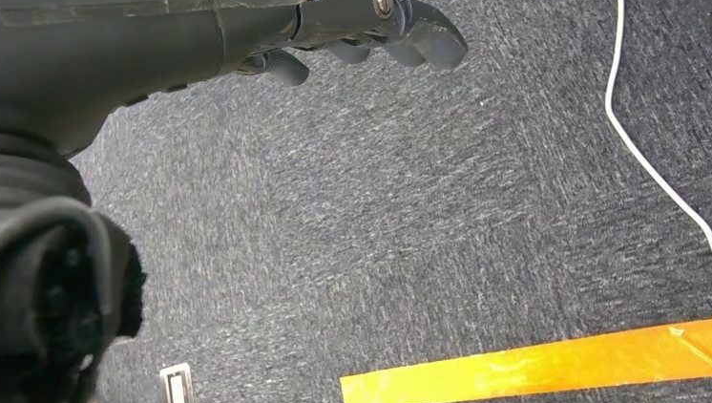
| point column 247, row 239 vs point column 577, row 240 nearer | point column 577, row 240 |
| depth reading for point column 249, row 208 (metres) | 0.86 |
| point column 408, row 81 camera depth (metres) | 0.67 |
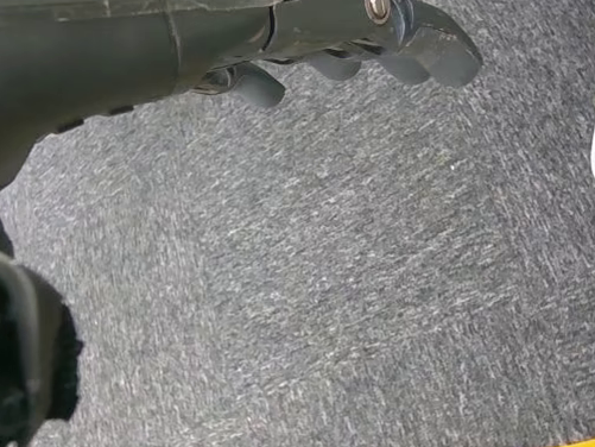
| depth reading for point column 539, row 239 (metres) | 0.54 |
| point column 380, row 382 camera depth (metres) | 0.63 |
